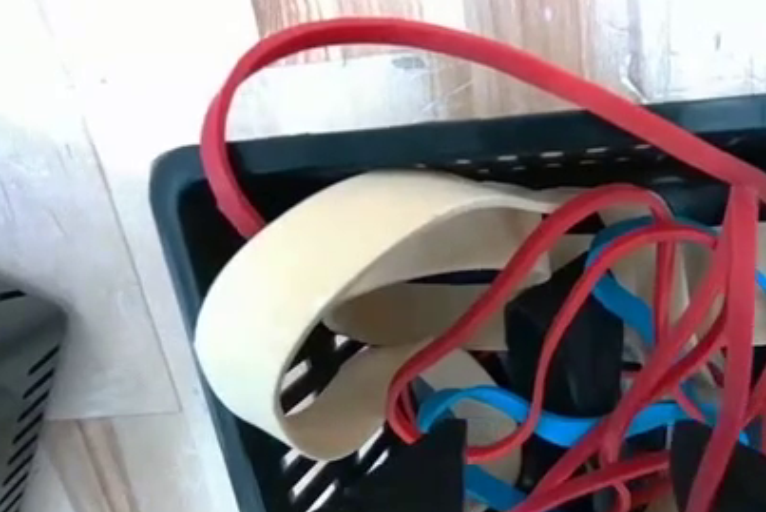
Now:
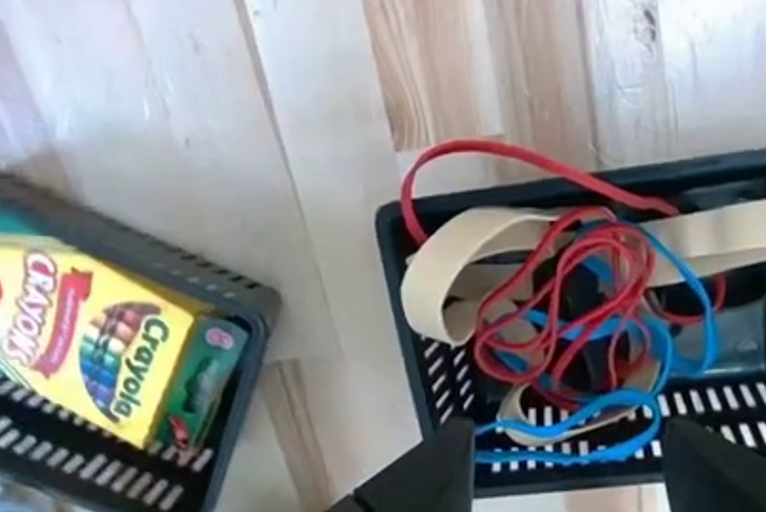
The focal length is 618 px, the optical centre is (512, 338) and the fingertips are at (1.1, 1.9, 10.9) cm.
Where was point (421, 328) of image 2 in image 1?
[240, 409]
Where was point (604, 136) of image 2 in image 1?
[652, 61]
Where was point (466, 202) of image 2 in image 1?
[351, 158]
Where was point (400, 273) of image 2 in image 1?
[200, 293]
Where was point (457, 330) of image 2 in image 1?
[325, 423]
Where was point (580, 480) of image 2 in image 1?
out of view
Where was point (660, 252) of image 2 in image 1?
[759, 284]
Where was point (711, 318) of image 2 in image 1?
out of view
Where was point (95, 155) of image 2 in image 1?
out of view
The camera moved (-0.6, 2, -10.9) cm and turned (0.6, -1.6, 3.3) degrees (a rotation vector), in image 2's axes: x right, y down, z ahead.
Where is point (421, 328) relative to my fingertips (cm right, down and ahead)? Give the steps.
Same point in image 1: (240, 409)
Lens distortion: small
With the camera's turn undone = (240, 409) rotated by (-0.6, 1.6, -3.3) degrees = (265, 430)
Parallax in x = 265 - 421 = -156 px
Pixels from centre = 265 - 512 = -247 px
Depth = (focal length * move right - pixels from centre * move ahead) / parallax = (618 * (-0.6) - (-247) * (-10.9)) / (-156) = (-370.8 - 2692.3) / (-156) = -3063.1 / (-156) = 19.6 cm
Right of the camera = (x - centre x) * depth / focal length = (421 - 512) * 19.6 / 618 = -2.9 cm
Down from the camera = (y - centre y) * depth / focal length = (328 - 338) * 19.6 / 618 = -0.3 cm
From the fingertips = (right, down, depth) - fingertips = (-2.9, -0.3, 19.6) - (1.1, 1.9, 10.9) = (-4.0, -2.2, 8.7) cm
Would the fingertips close on that exact spot? no
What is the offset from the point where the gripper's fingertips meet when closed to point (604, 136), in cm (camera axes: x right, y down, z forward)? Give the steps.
Same point in image 1: (652, 61)
Lens distortion: small
With the camera's turn undone = (652, 61) rotated by (-0.6, 1.6, -3.3) degrees = (653, 59)
Parallax in y = 59 - 136 = -77 px
Pixels from centre = 59 - 338 = -279 px
Depth = (focal length * move down - pixels from centre * move ahead) / parallax = (618 * 2 - (-279) * (-10.9)) / (-77) = (1236 - 3041.1) / (-77) = -1805.1 / (-77) = 23.4 cm
Right of the camera = (x - centre x) * depth / focal length = (604 - 512) * 23.4 / 618 = 3.5 cm
Down from the camera = (y - centre y) * depth / focal length = (136 - 338) * 23.4 / 618 = -7.6 cm
From the fingertips = (right, down, depth) - fingertips = (3.5, -7.6, 23.4) - (1.1, 1.9, 10.9) = (2.4, -9.5, 12.5) cm
Would the fingertips close on that exact spot? no
